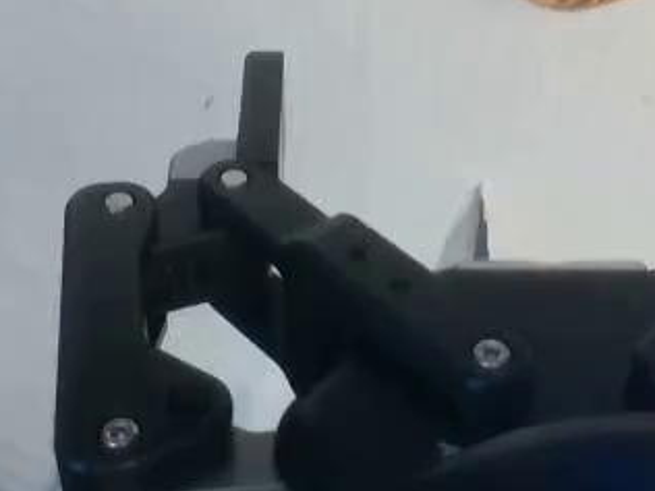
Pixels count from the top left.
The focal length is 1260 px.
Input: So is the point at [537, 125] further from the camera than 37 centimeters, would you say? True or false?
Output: true
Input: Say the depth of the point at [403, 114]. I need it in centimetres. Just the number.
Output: 67.1
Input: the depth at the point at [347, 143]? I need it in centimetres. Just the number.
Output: 68.6
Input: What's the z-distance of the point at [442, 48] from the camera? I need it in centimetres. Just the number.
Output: 64.0
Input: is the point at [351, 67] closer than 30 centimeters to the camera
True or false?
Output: false
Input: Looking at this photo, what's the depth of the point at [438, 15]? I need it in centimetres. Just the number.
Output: 62.6
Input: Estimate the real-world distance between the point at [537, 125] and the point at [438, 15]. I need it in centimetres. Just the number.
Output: 8.9
